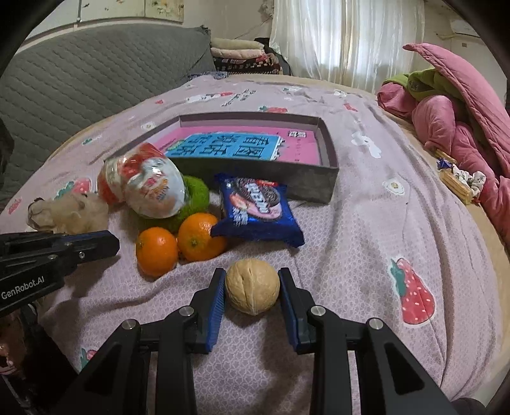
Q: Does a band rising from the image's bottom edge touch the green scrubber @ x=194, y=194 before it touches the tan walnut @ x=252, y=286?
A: no
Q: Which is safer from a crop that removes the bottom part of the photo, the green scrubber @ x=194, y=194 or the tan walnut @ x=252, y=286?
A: the green scrubber
